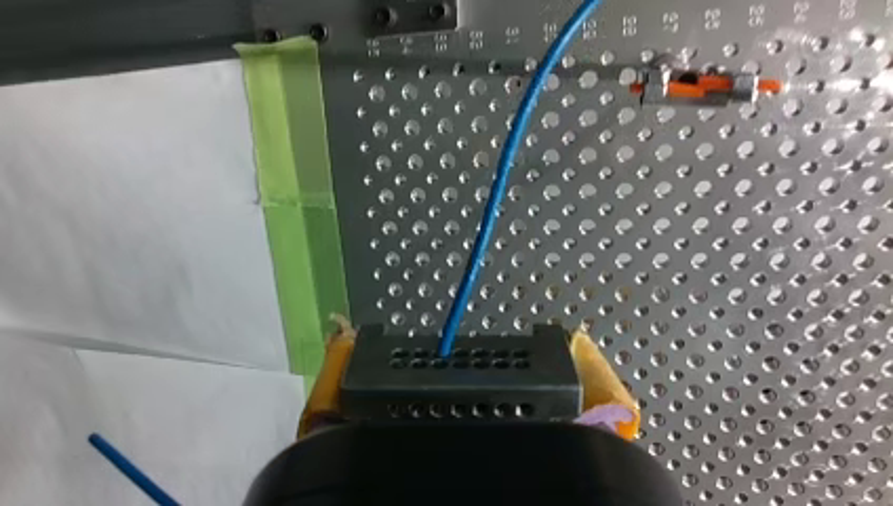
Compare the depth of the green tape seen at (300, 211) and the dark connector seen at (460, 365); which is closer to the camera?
The dark connector, by the look of it.
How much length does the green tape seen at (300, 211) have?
That's around 19.2 cm.
